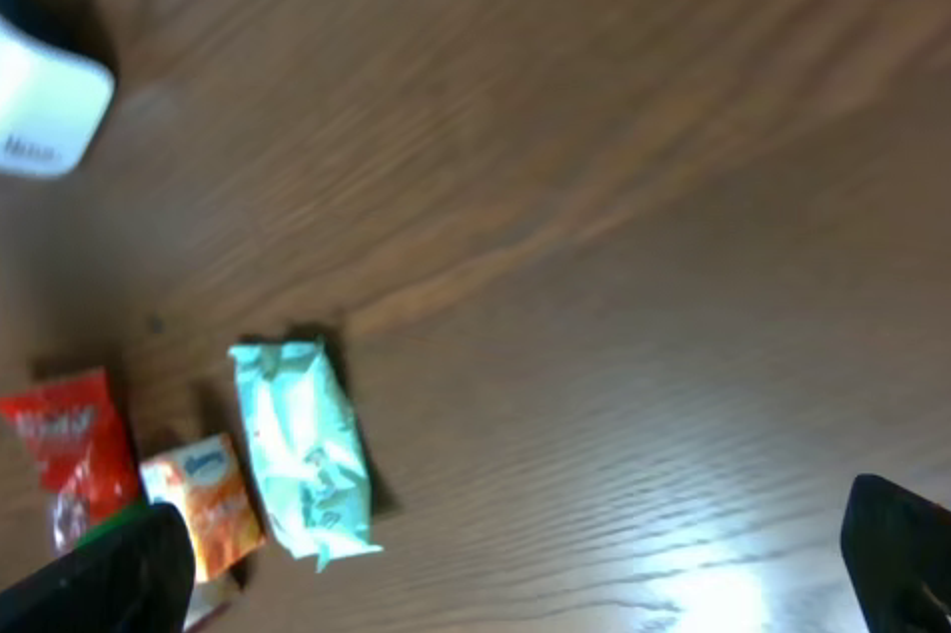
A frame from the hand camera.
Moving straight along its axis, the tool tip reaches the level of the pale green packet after 22.3 centimeters.
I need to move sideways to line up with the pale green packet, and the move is 11.2 centimeters left.
